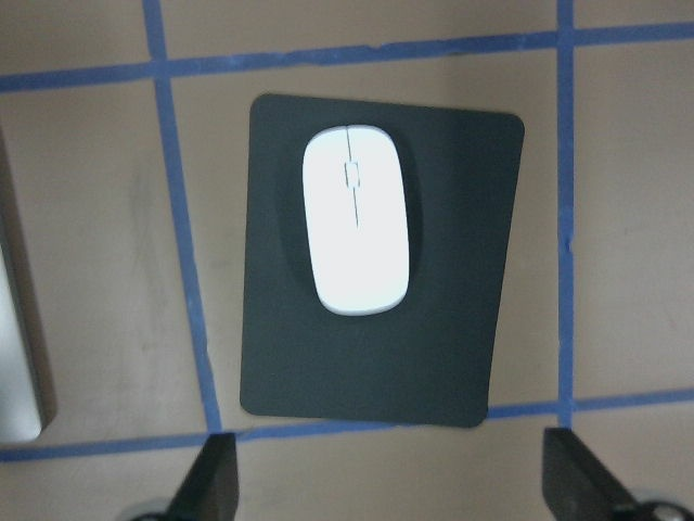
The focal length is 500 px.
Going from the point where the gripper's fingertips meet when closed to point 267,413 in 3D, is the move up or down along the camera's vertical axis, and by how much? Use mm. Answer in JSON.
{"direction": "down", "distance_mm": 52}

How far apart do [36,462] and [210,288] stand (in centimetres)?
18.6

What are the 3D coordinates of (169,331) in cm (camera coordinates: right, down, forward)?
(-12.7, 5.1, 34.5)

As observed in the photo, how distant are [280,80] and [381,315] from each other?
16.8 cm

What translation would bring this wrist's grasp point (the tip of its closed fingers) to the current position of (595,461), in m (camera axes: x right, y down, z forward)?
(0.049, -0.009, -0.036)

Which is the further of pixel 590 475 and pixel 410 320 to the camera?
pixel 410 320

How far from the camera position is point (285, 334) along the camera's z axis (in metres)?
0.35

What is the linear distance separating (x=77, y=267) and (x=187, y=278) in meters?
0.07

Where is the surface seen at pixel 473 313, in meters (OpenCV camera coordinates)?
(0.084, 0.039, 0.351)

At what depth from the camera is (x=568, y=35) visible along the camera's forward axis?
0.32 metres

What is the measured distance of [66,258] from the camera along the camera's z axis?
331mm

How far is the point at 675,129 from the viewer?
13.02 inches

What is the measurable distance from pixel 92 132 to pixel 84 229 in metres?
0.06

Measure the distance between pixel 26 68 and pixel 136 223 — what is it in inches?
4.45

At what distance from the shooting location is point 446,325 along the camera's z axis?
352mm

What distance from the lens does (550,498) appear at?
0.14 m

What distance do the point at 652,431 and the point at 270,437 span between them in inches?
11.26

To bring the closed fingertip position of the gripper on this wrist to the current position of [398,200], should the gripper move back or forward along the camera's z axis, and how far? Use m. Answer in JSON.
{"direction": "forward", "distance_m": 0.159}

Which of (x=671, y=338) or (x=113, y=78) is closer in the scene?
(x=113, y=78)

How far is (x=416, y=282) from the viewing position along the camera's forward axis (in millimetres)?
344

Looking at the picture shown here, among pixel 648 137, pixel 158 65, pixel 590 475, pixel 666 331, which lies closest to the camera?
pixel 590 475

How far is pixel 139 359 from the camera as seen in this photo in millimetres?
348

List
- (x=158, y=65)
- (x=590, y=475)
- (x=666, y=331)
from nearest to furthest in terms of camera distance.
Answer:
(x=590, y=475) < (x=158, y=65) < (x=666, y=331)

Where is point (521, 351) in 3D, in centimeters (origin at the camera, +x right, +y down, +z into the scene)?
(12.0, 6.7, 35.9)

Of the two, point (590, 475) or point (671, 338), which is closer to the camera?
point (590, 475)

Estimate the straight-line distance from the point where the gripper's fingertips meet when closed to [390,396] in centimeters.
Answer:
20.6

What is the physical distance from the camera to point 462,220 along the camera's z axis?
336 mm
